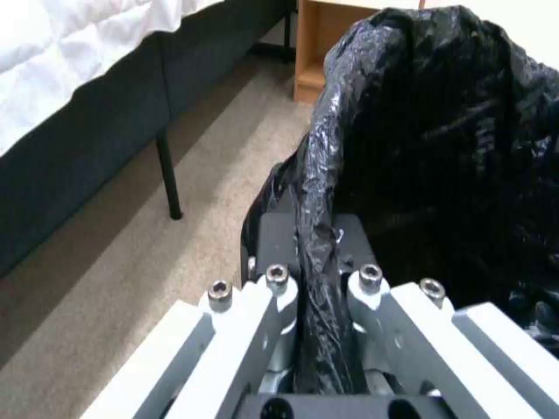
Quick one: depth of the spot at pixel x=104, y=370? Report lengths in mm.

452mm

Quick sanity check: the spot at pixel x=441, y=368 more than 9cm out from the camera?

No

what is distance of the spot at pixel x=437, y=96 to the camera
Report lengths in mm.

156mm

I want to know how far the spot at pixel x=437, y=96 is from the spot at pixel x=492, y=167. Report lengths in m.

0.061m

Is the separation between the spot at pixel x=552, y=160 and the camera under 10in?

Yes

